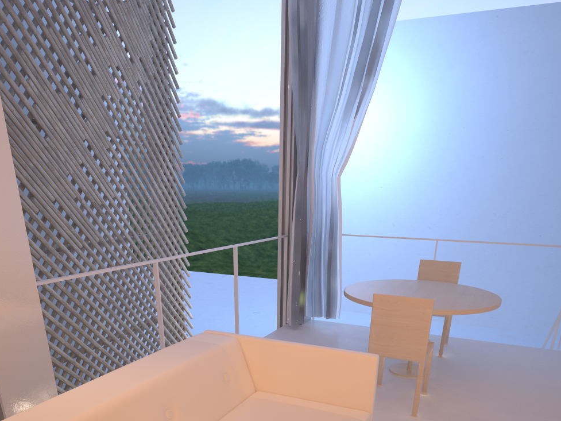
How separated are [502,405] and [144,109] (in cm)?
388

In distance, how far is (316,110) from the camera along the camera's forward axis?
2690 millimetres

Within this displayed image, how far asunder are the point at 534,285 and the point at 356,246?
301cm

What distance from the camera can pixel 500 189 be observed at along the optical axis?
8.04m

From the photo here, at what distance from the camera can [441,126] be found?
8420 millimetres

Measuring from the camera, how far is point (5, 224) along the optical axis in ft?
3.51

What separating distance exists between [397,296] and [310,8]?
152cm

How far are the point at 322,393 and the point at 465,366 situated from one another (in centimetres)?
116

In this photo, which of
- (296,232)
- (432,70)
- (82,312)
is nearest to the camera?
(296,232)

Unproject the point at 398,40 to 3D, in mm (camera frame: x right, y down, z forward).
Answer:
(1775, -2355, 8709)

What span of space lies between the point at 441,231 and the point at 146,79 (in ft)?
18.1

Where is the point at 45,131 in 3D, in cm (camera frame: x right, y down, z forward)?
(-149, -46, 341)

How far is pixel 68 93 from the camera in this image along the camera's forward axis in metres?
3.75

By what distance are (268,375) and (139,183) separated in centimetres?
342

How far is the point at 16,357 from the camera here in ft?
3.41

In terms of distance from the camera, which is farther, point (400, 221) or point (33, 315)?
point (400, 221)

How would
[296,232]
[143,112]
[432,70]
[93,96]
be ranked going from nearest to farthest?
[296,232] → [93,96] → [143,112] → [432,70]

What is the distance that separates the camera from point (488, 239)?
26.5 ft

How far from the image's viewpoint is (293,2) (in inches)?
95.5

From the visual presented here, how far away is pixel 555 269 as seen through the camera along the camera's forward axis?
767 cm

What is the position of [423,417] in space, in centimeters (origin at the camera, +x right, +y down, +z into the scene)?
(50, 67, 150)

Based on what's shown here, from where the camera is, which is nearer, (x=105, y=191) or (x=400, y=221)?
(x=105, y=191)

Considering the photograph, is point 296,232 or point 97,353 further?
point 97,353
